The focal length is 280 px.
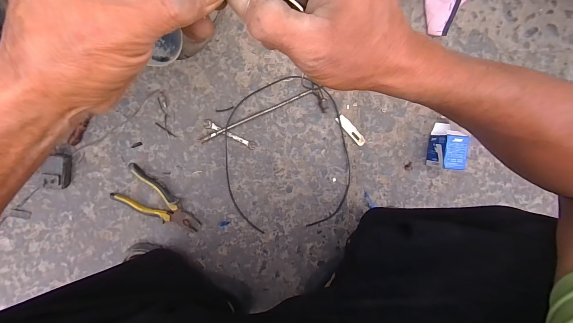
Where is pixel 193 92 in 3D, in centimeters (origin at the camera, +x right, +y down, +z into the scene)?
(-19.6, -14.5, 60.1)

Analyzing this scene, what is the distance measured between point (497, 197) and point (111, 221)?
2.878 feet

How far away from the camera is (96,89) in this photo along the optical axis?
14.8 centimetres

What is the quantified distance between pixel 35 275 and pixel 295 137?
2.111 feet

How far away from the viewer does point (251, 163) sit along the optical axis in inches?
24.37

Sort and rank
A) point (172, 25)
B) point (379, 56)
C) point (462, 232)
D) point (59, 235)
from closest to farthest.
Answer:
point (172, 25) → point (379, 56) → point (462, 232) → point (59, 235)

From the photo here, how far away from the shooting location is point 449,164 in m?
0.591

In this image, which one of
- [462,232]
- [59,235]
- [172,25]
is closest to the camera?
[172,25]

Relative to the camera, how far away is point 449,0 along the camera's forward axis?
588mm

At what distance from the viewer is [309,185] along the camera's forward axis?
0.632 m

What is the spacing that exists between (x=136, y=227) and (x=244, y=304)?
0.946 ft

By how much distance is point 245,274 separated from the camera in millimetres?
644

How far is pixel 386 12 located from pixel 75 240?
735 millimetres

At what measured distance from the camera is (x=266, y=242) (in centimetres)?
63.8

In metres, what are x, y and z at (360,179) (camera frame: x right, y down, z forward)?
(0.166, 0.040, 0.639)

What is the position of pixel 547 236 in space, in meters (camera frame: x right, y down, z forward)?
(0.226, 0.065, 0.246)

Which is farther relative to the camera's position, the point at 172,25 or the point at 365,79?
the point at 365,79

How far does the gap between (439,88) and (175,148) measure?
54.0cm

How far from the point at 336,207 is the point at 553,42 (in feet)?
1.988

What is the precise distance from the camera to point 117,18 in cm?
13.3

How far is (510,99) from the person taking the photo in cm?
19.0

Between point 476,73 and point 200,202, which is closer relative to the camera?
point 476,73

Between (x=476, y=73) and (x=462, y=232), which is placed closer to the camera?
(x=476, y=73)
